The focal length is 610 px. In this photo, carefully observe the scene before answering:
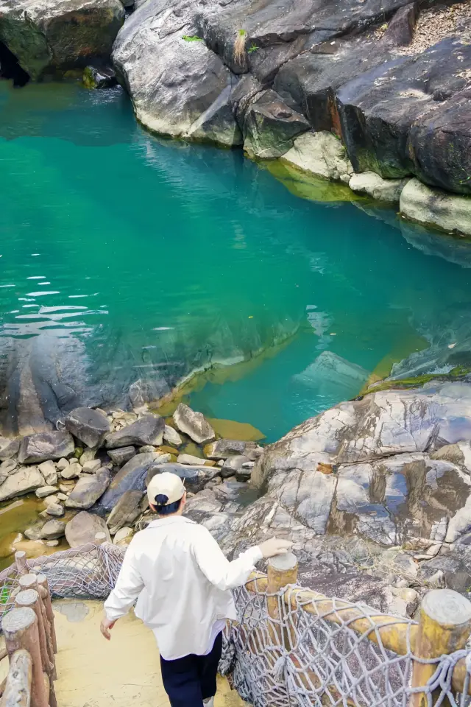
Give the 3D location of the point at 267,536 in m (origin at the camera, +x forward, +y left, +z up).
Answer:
(4.76, -0.25, -1.43)

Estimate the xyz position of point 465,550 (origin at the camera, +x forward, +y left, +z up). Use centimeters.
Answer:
(419, -158, -135)

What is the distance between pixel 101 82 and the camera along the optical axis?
865 inches

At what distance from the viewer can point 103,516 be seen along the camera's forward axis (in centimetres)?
682

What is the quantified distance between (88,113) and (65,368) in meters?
14.0

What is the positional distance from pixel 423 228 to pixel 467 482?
8.83 meters

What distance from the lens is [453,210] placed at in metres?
12.0

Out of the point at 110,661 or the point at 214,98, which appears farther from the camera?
the point at 214,98

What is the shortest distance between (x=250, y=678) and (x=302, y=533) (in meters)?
1.67

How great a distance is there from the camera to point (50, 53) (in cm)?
2169

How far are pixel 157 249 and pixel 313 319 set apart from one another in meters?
3.69

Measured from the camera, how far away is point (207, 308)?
392 inches

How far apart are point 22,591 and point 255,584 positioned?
1308mm

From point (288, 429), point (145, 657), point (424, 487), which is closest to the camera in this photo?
point (145, 657)

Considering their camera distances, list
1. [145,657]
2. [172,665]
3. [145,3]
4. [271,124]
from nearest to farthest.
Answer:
[172,665] → [145,657] → [271,124] → [145,3]

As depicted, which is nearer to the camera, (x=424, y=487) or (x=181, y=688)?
(x=181, y=688)

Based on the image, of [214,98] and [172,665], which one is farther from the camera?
[214,98]

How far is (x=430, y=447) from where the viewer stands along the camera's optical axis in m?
5.68

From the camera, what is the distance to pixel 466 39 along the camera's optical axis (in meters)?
12.8

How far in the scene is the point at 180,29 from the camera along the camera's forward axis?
1827 centimetres

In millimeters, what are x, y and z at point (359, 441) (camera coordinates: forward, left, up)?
(5922, -1205, -855)

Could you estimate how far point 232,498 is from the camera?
6.20 m

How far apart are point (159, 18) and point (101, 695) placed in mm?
19773
